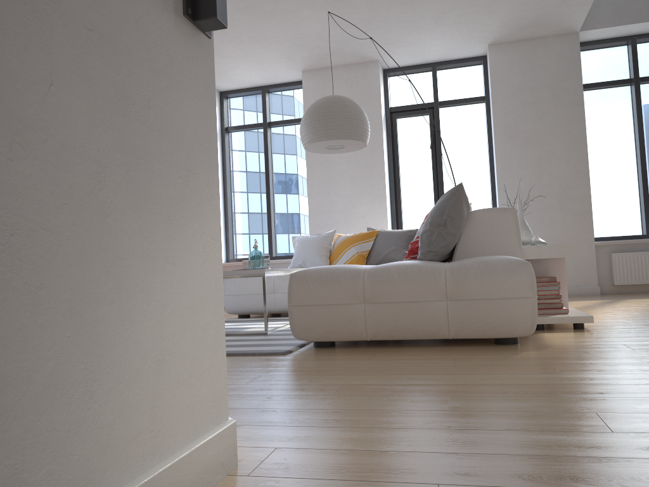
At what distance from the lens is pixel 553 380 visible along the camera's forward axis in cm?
189

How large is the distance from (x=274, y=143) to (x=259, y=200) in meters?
0.80

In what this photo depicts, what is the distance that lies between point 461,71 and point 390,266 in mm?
5058

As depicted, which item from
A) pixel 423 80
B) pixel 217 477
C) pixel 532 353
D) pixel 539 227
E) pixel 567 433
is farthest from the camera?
pixel 423 80

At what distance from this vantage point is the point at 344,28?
6.01 metres

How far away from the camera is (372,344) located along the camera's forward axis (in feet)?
10.0

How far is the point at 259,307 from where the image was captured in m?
5.28

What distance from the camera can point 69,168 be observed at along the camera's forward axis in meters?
0.75

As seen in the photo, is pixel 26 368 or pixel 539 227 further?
pixel 539 227

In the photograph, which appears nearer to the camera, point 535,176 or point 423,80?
point 535,176

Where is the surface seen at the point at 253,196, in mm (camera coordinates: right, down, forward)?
(-982, -647, 7807)

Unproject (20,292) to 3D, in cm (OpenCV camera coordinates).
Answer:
(-36, 6, 66)

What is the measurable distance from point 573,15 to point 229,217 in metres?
4.83

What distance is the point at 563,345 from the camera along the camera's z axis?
265cm

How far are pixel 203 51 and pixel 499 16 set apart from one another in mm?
5540

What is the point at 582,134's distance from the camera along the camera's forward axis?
6.36 metres

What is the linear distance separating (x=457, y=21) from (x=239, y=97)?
3268mm

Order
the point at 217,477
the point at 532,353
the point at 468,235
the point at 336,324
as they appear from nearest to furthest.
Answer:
the point at 217,477 → the point at 532,353 → the point at 336,324 → the point at 468,235

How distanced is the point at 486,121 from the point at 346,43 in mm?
2014

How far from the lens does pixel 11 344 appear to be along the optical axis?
0.64 meters

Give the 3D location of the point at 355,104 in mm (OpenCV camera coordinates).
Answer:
(253, -1147, 4634)

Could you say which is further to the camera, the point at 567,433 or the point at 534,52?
the point at 534,52

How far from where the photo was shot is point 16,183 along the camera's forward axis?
2.17ft
